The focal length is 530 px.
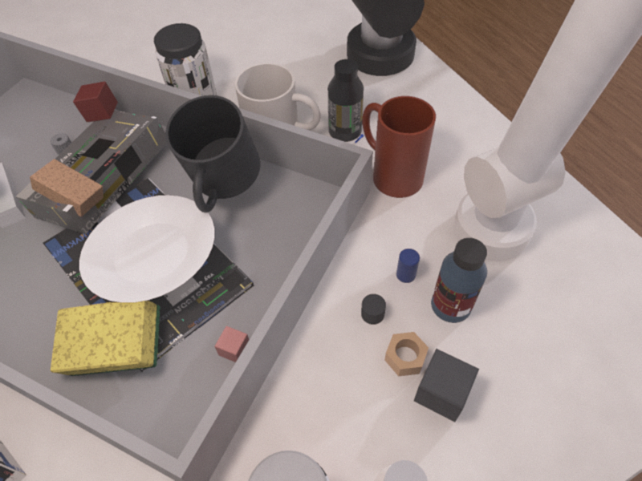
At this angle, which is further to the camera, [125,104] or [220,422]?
[125,104]

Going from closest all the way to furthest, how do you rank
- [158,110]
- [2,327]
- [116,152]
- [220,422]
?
[220,422] < [2,327] < [116,152] < [158,110]

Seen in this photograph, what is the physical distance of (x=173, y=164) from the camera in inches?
28.53

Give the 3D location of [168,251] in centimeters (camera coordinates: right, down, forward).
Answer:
(-16.6, 1.2, 58.1)

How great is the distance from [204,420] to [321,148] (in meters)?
0.347

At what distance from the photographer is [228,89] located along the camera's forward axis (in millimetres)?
817

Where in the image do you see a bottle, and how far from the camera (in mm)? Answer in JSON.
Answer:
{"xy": [460, 280], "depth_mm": 516}

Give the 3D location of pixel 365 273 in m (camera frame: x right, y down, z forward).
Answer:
(0.052, 0.039, 0.620)

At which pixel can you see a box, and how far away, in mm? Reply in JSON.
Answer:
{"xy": [103, 163], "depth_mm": 654}

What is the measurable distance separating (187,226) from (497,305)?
1.172ft

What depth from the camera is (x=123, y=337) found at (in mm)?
519

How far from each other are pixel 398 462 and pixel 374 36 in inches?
24.58

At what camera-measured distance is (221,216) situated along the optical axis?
67.0cm

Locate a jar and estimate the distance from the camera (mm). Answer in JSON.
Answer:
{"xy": [184, 59], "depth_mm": 695}

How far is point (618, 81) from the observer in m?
1.818

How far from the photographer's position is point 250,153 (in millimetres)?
599

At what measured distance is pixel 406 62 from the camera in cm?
81.6

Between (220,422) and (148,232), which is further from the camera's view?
(148,232)

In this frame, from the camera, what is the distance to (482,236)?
603mm

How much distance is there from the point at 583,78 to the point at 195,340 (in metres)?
0.442

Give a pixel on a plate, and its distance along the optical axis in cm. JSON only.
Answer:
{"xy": [146, 248], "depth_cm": 58.7}
